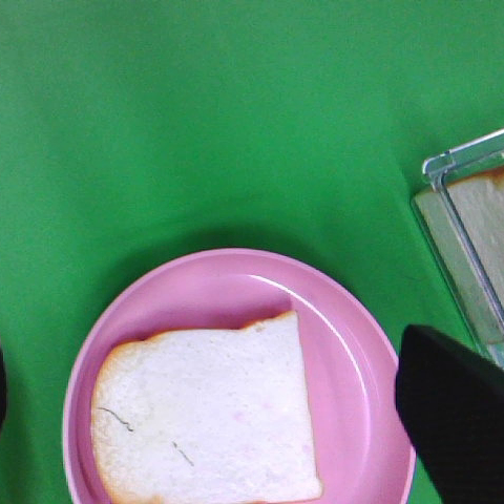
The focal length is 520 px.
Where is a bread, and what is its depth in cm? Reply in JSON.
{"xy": [201, 420], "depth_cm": 30.9}
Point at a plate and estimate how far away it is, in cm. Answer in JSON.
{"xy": [225, 288], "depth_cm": 33.8}
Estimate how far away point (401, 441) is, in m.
0.32
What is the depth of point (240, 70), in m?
0.37
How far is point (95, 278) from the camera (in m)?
0.34
